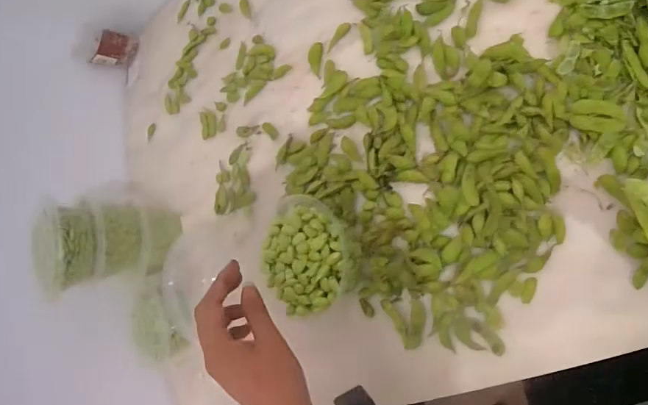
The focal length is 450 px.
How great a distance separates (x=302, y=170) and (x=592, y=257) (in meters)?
0.295

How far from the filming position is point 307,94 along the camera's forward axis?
0.489 metres

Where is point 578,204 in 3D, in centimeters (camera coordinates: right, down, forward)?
(19.9, -0.3, 32.0)

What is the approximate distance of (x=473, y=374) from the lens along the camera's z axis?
0.350 metres

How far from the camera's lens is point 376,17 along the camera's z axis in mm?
438

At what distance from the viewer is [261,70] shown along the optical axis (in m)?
0.538

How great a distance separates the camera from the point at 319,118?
47.3 cm

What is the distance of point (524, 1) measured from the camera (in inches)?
13.97

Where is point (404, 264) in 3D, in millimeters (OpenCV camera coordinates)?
(71, 55, 390)

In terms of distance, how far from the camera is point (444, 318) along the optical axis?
0.368m

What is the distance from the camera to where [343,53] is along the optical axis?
0.463 meters

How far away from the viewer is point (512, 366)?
1.082 feet

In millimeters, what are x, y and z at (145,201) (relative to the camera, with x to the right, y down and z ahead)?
(-280, -13, 663)
